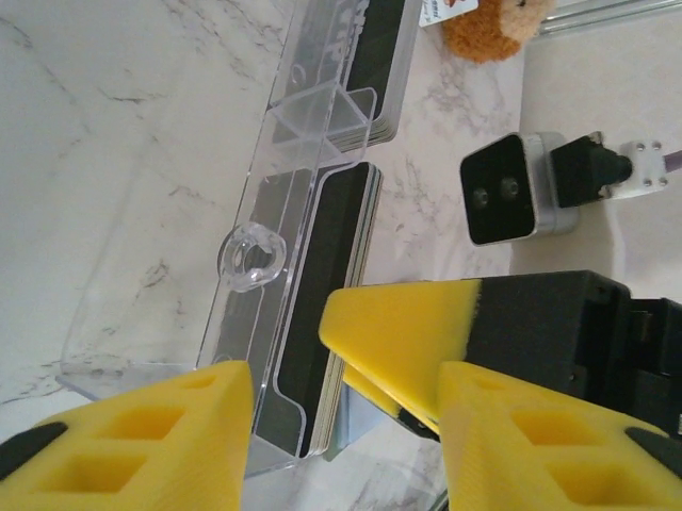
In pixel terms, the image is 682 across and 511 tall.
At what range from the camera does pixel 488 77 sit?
53.8cm

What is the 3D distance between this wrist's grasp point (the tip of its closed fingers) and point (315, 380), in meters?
0.036

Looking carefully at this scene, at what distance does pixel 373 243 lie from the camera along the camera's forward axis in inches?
12.76

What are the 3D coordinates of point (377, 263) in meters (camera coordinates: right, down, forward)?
(0.030, 0.008, 0.330)

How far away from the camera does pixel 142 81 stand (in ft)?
0.544

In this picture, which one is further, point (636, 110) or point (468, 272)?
point (636, 110)

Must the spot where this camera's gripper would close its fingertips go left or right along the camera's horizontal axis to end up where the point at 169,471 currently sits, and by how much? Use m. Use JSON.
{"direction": "left", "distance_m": 0.023}

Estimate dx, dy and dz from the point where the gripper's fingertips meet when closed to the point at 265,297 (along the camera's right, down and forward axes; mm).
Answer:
(-26, -15, 45)

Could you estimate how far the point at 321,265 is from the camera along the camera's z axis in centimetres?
13.7

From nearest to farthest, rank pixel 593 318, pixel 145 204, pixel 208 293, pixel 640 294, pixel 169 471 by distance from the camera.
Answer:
1. pixel 169 471
2. pixel 593 318
3. pixel 145 204
4. pixel 208 293
5. pixel 640 294

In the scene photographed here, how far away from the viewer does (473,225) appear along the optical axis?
0.619 ft

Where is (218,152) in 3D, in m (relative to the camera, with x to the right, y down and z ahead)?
(-0.058, -0.048, 0.199)

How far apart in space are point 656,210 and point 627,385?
69.1cm

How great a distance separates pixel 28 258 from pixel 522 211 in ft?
0.589

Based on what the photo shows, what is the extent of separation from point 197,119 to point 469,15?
29.9 cm

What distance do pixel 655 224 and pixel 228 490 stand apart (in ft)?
2.543

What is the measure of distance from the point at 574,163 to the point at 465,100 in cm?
35.0

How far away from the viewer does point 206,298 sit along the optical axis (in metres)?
0.198

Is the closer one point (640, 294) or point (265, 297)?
point (265, 297)

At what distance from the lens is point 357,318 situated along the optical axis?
0.351ft

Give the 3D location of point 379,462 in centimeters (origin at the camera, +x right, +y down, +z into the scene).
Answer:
(3.5, 18.0, 35.7)

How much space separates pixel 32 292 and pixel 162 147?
0.074 metres

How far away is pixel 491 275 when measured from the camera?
0.613 metres

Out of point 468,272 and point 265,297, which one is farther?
point 468,272

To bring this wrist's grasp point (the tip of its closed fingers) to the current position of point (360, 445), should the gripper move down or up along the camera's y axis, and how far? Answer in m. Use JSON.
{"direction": "down", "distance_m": 0.122}

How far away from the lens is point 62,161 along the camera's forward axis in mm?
144

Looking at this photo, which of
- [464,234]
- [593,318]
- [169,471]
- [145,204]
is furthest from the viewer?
[464,234]
